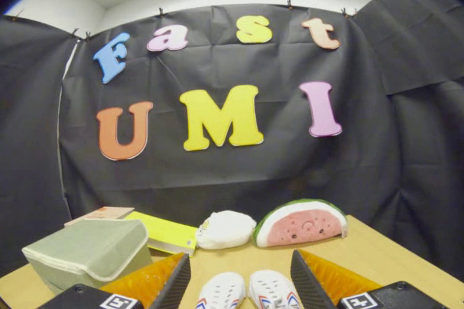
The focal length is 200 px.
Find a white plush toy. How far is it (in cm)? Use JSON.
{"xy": [226, 230], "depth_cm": 57.3}
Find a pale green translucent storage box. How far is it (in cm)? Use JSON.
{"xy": [97, 249], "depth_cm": 26.0}
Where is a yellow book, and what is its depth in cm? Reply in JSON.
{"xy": [173, 239], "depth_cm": 55.9}
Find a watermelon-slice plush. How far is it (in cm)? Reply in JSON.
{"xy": [307, 220], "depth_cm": 55.7}
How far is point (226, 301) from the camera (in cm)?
27.8
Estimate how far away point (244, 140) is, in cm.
85.3
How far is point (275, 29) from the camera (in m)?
0.80
